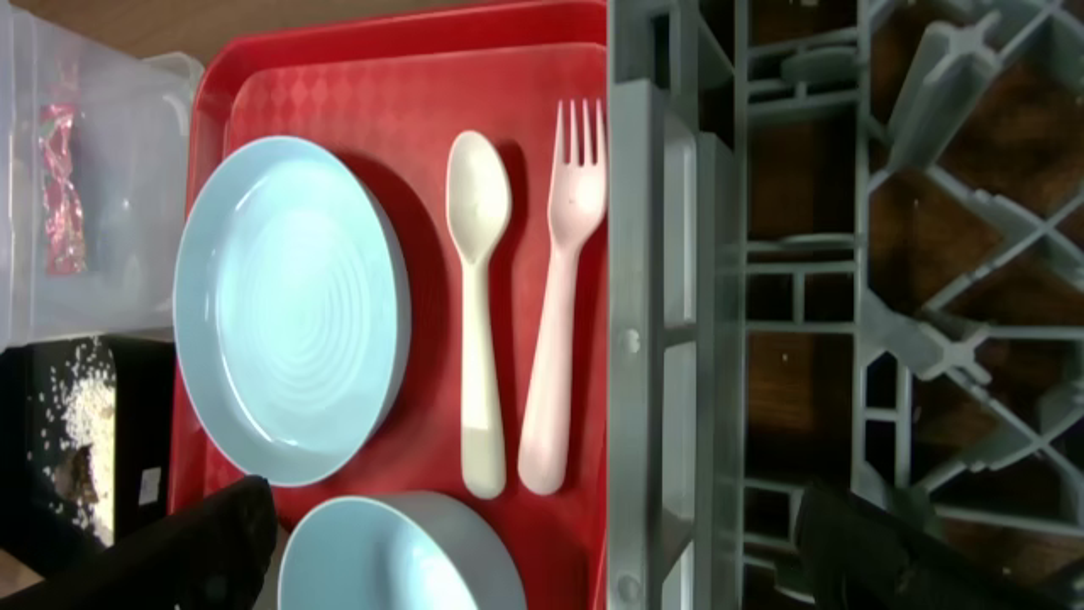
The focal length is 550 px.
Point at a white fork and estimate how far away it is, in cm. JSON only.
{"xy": [578, 187], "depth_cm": 21.5}
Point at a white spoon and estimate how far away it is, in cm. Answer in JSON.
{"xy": [480, 194], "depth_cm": 23.6}
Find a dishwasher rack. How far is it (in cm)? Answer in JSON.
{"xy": [683, 543], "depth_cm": 13.0}
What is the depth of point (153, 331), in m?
0.353
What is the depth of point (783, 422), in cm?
18.9
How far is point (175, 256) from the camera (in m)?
0.352
